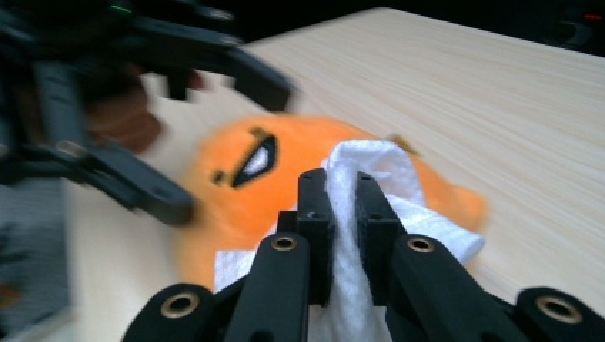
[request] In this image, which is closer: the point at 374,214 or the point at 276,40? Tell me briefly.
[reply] Looks like the point at 374,214.
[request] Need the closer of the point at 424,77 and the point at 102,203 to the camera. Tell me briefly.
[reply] The point at 102,203 is the nearer one.
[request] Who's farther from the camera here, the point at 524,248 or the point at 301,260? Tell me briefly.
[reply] The point at 524,248, it's more distant.
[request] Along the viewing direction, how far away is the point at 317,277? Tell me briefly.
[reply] Approximately 3.0 inches.
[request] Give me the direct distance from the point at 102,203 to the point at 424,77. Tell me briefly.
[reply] Close to 14.6 inches.
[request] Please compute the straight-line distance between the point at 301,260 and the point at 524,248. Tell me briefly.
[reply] approx 7.7 inches
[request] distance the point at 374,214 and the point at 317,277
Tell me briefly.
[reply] Around 0.8 inches.
